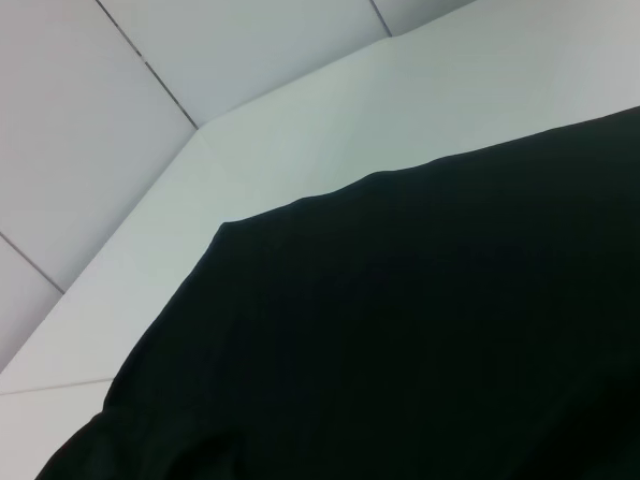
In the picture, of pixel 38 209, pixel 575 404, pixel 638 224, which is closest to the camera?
pixel 575 404

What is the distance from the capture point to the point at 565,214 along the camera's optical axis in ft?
1.423

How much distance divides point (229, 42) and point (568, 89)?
0.622 metres

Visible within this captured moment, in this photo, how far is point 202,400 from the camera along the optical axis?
0.515 metres

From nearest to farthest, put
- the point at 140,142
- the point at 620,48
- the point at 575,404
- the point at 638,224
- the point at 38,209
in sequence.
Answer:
the point at 575,404 → the point at 638,224 → the point at 620,48 → the point at 38,209 → the point at 140,142

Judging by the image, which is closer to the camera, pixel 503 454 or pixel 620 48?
pixel 503 454

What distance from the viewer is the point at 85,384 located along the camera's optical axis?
0.668m

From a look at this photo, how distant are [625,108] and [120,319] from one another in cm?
55.1

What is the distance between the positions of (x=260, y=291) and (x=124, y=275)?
31.7cm

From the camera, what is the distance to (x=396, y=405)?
1.288 feet

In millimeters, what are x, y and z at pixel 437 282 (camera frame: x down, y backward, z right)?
(30, -458, 83)

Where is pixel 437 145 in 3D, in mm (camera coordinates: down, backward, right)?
(-90, -615, 111)

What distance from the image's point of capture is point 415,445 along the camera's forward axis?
1.186 feet

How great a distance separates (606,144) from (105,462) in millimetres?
447

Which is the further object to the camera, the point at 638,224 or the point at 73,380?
the point at 73,380

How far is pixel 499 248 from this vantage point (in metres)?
0.446

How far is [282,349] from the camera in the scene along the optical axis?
0.505 m

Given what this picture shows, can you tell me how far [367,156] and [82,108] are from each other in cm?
53.6

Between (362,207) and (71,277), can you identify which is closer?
(362,207)

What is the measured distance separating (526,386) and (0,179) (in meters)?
0.791

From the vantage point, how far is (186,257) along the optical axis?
76.2 cm

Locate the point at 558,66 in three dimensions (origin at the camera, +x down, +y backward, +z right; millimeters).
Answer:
(-160, -599, 219)

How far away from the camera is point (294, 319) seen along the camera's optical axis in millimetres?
526
